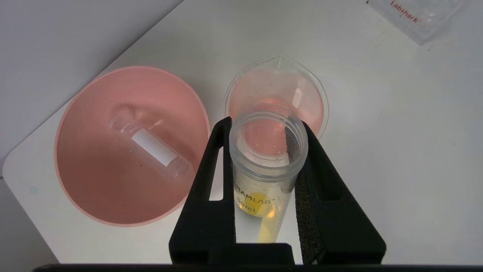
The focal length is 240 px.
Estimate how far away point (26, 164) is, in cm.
31.3
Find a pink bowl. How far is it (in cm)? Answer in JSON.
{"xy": [94, 189], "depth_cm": 24.3}
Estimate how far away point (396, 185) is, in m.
0.270
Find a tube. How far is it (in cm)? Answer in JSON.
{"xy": [264, 181], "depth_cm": 9.6}
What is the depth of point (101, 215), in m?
0.216
